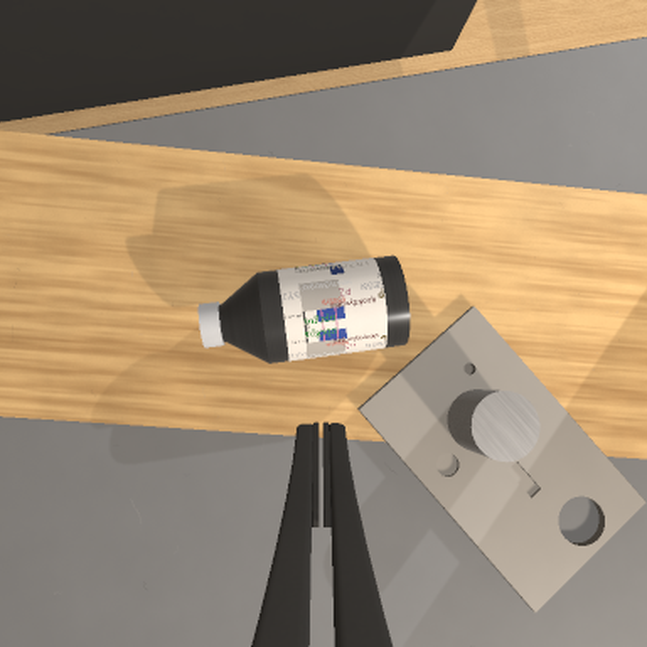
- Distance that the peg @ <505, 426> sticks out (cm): 5.5 centimeters
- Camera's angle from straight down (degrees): 7 degrees
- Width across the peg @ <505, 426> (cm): 4.5 centimeters
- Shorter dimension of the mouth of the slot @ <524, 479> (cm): 1.0 centimeters
